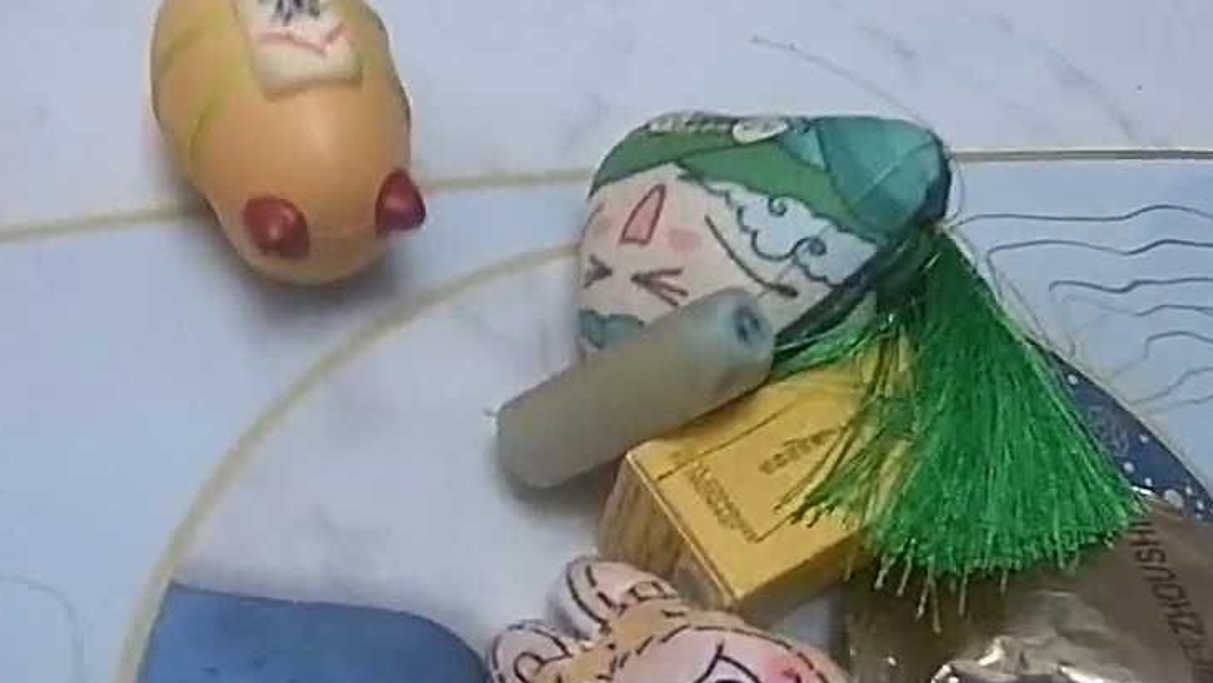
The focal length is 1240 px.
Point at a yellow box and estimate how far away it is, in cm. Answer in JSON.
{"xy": [701, 504], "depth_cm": 18.9}
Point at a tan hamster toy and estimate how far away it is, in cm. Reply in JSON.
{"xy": [277, 93], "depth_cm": 20.6}
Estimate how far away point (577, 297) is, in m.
0.229
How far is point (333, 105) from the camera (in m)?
0.208
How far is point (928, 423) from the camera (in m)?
0.202
